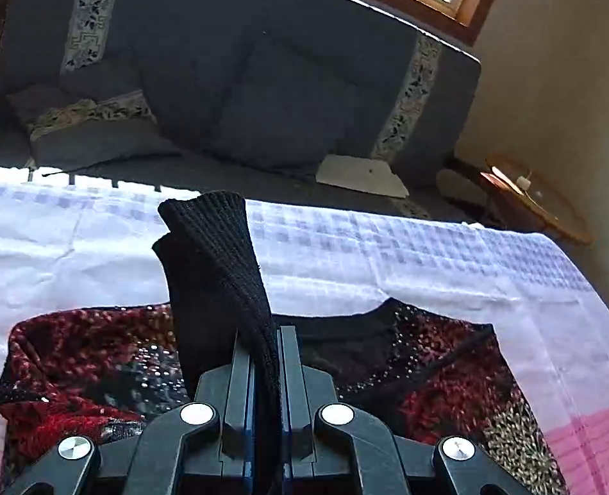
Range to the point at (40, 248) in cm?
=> 28.8 cm, roughly.
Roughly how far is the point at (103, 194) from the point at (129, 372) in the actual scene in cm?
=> Roughly 20.4 cm in a straight line.
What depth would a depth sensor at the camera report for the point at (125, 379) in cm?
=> That's 24.1 cm.
